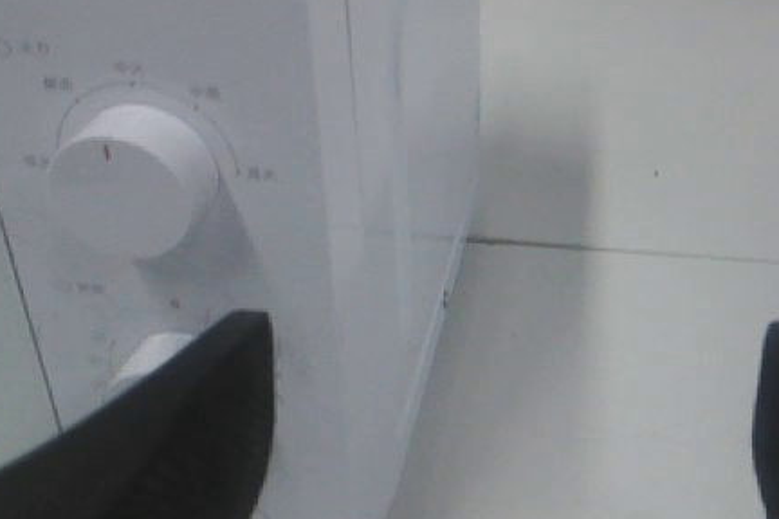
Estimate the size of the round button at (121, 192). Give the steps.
Real size ≈ 4.0 cm
Opposite edges: (77, 237), (188, 126)
Size in pixels = √((188 − 77)² + (237 − 126)²) = 157 px
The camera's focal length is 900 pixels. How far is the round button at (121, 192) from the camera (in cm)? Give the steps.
Depth = focal length × real size ÷ size in pixels = 900 × 4.0 ÷ 157 = 22.9 cm
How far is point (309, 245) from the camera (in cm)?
24.4
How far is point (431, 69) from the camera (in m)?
0.373
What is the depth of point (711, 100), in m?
0.717
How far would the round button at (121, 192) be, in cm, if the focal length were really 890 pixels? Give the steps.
Depth = focal length × real size ÷ size in pixels = 890 × 4.0 ÷ 157 = 22.7 cm
